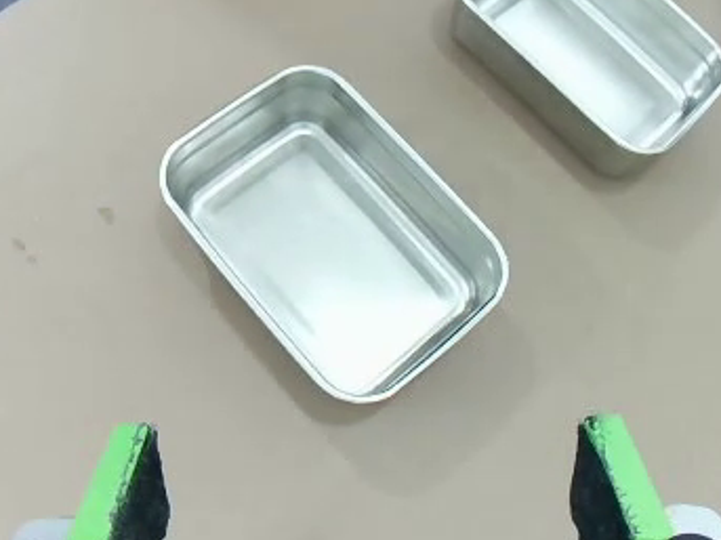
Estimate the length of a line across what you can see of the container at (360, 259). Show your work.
Actual size ~ 18.9 cm
Edges: (227, 106), (441, 351)
Size in pixels = sqrt((441 - 227)**2 + (351 - 106)**2) = 325 px
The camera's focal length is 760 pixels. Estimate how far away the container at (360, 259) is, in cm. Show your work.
Distance from the camera = focal length * actual size / size in pixels = 760 * 18.9 / 325 = 44.2 cm
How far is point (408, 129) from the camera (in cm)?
50.0
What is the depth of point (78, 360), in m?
0.427
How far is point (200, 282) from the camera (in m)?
0.451
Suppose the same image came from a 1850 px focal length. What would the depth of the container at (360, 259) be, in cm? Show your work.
Distance from the camera = focal length * actual size / size in pixels = 1850 * 18.9 / 325 = 107.6 cm
